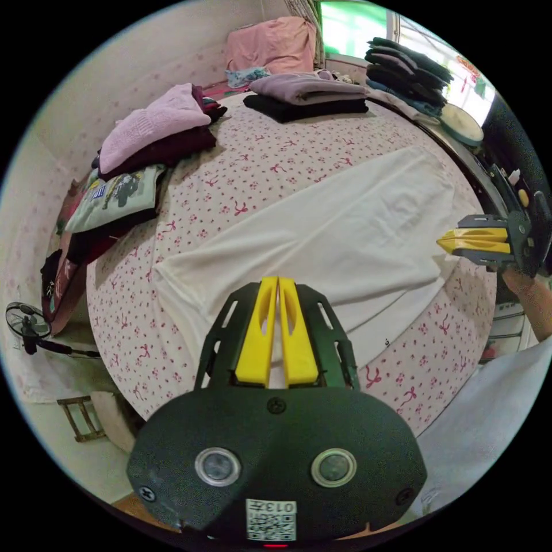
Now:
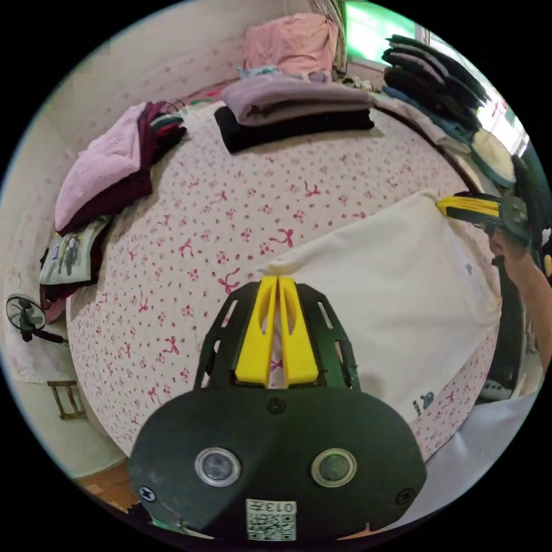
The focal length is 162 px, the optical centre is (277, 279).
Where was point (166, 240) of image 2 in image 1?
[252, 167]
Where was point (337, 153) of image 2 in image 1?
[353, 126]
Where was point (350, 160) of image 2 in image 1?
[363, 130]
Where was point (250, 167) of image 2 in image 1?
[302, 130]
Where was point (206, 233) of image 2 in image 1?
[291, 160]
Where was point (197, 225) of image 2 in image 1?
[280, 157]
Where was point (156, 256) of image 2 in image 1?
[245, 177]
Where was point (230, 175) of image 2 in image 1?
[289, 134]
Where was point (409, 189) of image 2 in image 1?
[402, 145]
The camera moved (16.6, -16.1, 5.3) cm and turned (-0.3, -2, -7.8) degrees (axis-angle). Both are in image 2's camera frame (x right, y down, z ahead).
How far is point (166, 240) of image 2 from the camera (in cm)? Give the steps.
In image 1: (252, 167)
Lens distortion: too large to triangulate
Depth by eye ≈ 21.6 cm
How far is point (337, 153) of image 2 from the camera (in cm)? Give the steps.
In image 1: (353, 126)
Lens distortion: too large to triangulate
Depth by eye ≈ 23.1 cm
